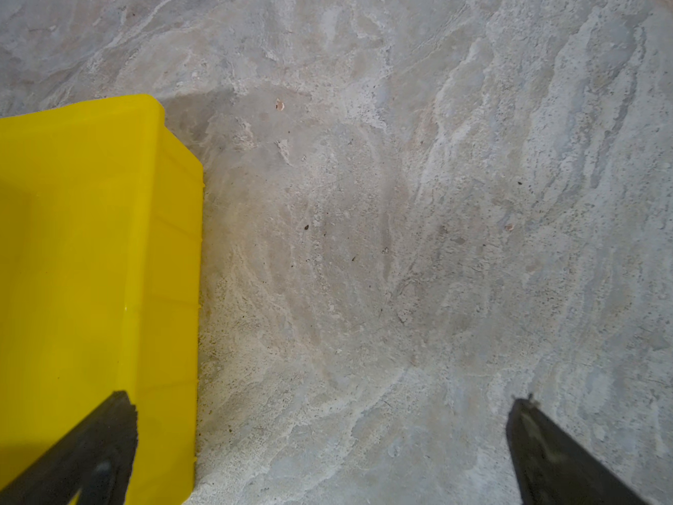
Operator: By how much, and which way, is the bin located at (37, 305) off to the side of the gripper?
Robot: Left: 23.1 centimetres
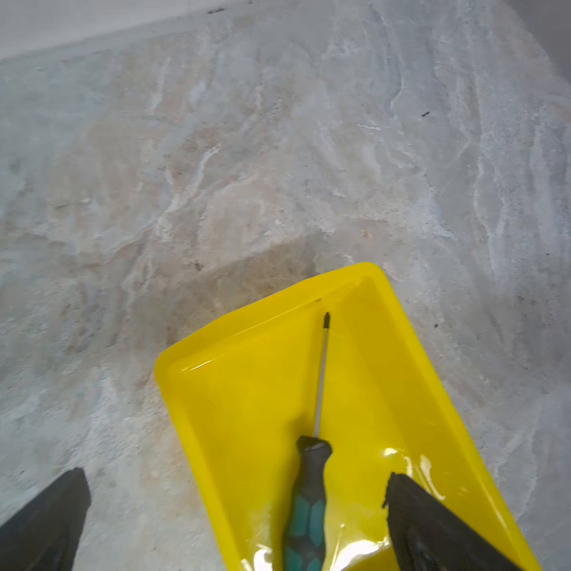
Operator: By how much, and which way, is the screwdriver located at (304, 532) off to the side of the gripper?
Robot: Right: 4.7 centimetres
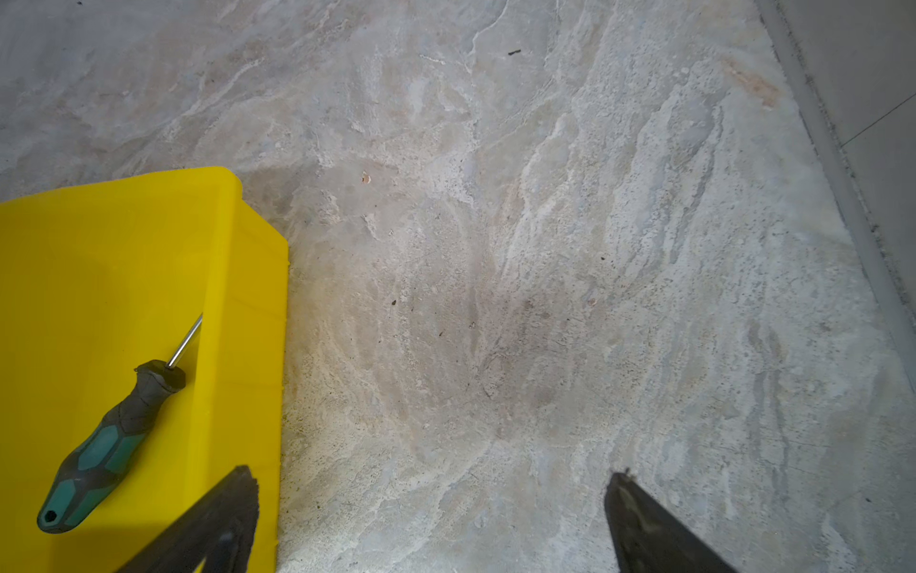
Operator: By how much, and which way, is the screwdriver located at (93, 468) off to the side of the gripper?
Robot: Left: 22.9 centimetres
